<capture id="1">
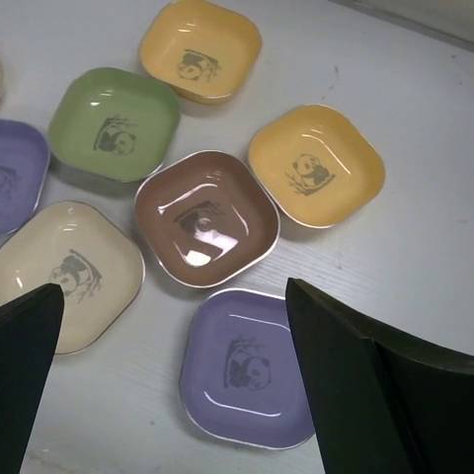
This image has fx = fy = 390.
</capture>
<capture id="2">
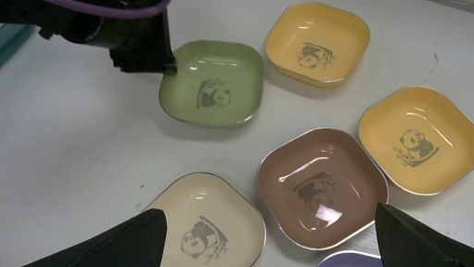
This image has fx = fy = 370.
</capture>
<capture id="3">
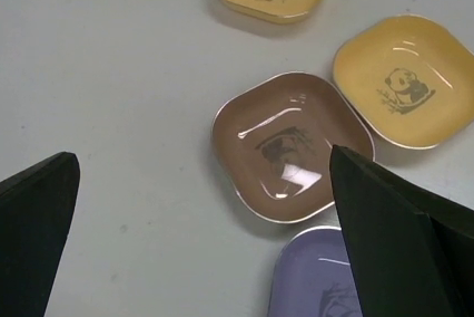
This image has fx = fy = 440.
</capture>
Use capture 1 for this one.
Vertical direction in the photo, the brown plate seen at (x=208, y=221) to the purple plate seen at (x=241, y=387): down.
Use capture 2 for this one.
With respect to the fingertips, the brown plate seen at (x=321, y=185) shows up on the right side of the frame.
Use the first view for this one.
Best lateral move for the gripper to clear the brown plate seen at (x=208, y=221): left.
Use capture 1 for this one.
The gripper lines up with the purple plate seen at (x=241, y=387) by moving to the right.
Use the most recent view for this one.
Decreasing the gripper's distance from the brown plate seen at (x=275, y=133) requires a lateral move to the right.
